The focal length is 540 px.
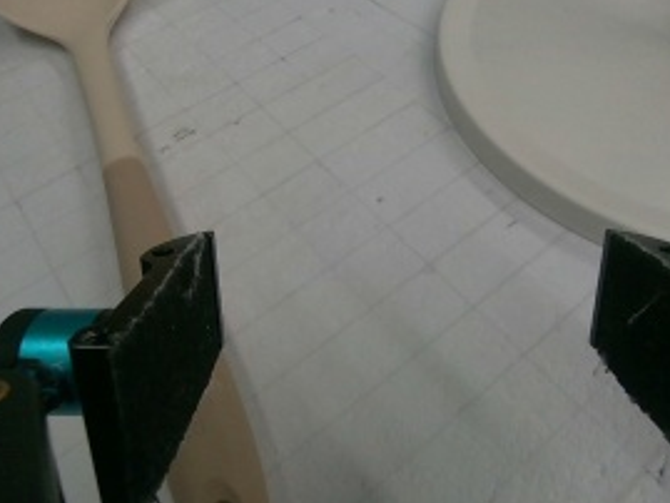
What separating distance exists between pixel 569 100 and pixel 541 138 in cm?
2.2

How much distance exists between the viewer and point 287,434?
14.4 cm

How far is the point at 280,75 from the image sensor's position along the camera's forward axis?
226 mm

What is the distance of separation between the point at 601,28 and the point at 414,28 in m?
0.08

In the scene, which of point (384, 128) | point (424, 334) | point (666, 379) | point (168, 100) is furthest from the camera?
point (168, 100)

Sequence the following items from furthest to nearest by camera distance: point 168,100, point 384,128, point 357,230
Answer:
point 168,100 → point 384,128 → point 357,230

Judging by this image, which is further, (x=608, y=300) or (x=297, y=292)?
(x=297, y=292)

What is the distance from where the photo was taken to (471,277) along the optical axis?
0.539 ft

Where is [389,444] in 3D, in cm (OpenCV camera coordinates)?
(1.4, 5.0, 14.0)

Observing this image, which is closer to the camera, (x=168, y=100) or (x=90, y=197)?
(x=90, y=197)

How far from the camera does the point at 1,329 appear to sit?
0.257 ft

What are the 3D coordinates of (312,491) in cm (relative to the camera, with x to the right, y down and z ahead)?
(-0.6, 6.0, 13.6)

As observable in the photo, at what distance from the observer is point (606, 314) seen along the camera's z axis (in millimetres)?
97

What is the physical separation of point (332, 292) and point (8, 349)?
10.1 centimetres

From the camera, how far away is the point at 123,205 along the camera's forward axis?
171 millimetres

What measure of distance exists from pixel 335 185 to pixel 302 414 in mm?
80

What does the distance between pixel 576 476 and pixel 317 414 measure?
6.7 cm

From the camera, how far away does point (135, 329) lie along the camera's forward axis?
0.07 meters

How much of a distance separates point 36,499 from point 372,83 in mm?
196

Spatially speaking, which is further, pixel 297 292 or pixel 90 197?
pixel 90 197

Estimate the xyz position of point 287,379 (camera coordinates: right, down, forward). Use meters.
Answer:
(-0.013, 0.036, 0.152)

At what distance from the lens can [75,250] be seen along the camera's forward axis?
0.606ft

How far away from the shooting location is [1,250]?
18.8 centimetres
